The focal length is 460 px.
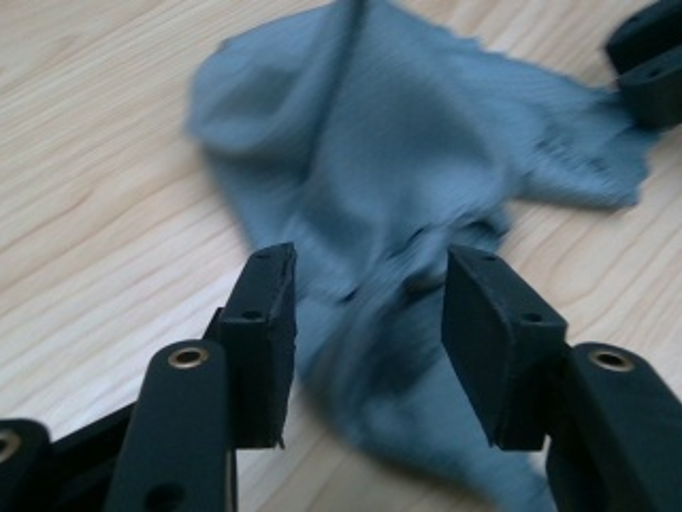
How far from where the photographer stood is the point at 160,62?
19.3 cm

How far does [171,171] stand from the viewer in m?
0.160

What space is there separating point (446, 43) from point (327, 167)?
0.347ft

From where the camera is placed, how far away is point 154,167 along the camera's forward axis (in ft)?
0.529

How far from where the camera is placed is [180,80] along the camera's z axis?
0.187 metres

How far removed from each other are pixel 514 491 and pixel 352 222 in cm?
6.5

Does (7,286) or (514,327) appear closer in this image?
(514,327)

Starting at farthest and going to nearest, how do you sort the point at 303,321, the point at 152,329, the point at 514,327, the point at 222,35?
the point at 222,35 → the point at 152,329 → the point at 303,321 → the point at 514,327

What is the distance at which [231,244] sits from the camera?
5.55 inches

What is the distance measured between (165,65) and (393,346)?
16.2 centimetres

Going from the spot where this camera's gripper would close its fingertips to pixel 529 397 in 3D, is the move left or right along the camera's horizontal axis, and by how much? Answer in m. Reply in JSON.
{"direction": "right", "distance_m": 0.022}

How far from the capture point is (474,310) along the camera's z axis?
8.1 centimetres

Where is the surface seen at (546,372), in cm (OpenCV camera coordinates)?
(3.1, 1.7, 7.0)

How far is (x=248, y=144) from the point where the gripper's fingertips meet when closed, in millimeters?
54

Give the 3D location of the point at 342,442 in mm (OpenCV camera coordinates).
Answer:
(0, 42, 104)

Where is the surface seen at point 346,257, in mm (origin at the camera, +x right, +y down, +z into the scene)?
(1, 0, 112)

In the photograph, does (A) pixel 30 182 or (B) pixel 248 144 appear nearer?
(B) pixel 248 144

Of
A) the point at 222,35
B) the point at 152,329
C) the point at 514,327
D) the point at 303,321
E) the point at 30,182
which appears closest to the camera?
the point at 514,327

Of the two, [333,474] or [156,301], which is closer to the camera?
[333,474]

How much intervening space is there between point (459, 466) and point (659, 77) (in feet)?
0.427

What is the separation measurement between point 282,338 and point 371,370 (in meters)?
0.026

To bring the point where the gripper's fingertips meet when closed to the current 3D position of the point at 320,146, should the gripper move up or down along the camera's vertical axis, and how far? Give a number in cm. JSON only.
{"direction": "up", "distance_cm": 3.4}

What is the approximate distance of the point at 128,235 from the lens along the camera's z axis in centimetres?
14.6

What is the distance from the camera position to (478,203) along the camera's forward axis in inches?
4.73

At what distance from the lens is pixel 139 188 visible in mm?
156

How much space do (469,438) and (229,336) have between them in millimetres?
54

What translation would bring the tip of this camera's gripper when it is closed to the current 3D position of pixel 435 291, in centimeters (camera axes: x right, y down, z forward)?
(1.5, 0.2, -0.7)
